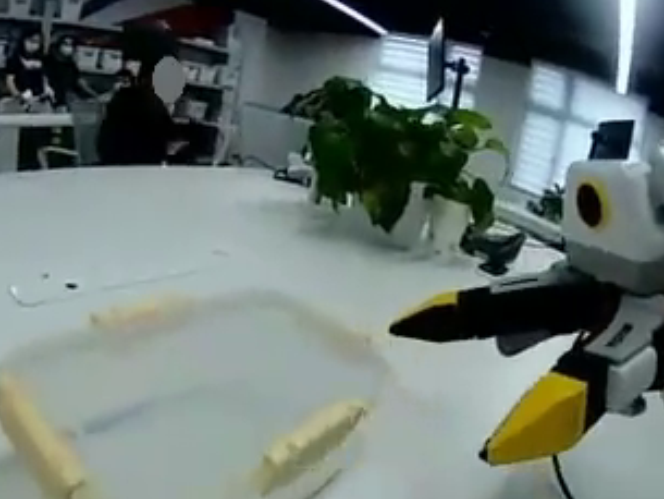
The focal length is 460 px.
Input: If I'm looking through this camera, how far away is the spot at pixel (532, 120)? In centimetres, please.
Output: About 527.1cm
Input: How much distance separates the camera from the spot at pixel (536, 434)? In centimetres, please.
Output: About 15.8cm
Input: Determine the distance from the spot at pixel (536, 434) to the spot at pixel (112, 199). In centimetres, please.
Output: About 72.7cm
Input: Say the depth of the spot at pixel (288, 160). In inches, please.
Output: About 54.5in
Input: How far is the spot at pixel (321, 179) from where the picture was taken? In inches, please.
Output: About 32.4in
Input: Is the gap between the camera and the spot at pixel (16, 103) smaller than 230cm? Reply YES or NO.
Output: NO
